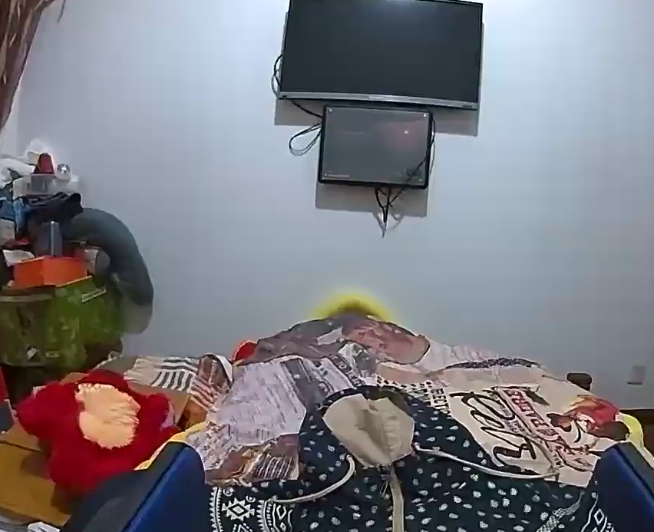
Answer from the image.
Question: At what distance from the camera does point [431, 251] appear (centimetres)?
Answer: 175.9 cm, roughly.

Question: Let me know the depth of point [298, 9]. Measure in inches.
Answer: About 63.6 in.

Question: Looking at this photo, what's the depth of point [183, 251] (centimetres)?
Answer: It's 185.5 cm away.

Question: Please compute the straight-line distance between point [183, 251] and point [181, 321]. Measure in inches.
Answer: I'd say 11.4 in.

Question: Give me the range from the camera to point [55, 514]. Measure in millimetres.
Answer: It's roughly 574 mm from the lens.

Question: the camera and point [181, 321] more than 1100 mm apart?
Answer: yes

